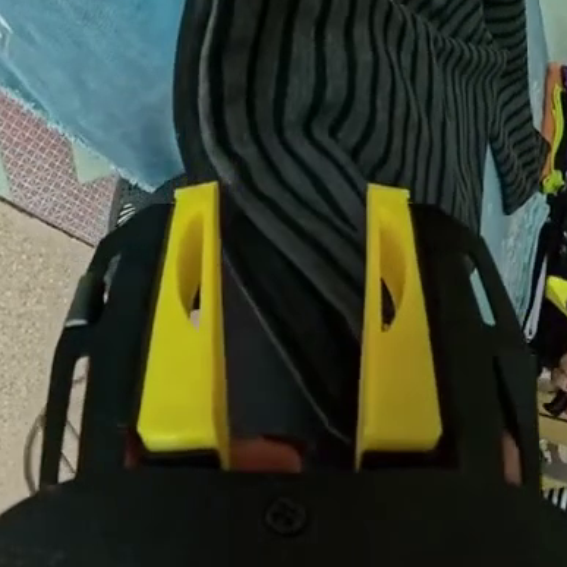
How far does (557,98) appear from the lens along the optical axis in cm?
127.0

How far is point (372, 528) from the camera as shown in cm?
5.3

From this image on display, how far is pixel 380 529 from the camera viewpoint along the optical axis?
5.3cm

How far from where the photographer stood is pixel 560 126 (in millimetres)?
1258

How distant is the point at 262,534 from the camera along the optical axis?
53mm

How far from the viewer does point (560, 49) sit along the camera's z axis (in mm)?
1287

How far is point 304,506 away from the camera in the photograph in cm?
5.5
